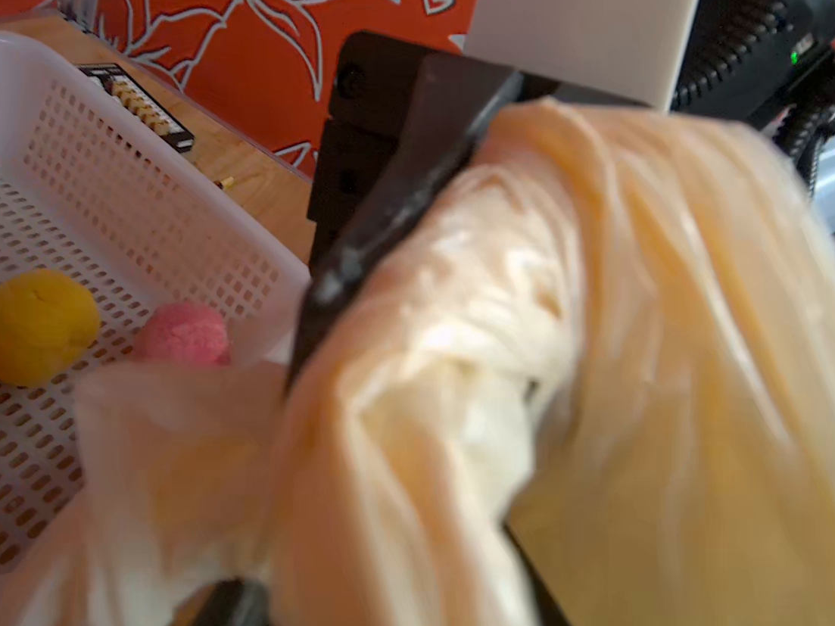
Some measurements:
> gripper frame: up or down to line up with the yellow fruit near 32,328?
down
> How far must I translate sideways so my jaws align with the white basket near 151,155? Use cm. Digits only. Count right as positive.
-17.7
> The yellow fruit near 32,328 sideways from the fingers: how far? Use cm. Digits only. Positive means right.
-20.3
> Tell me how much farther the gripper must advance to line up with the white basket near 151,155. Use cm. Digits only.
33.2
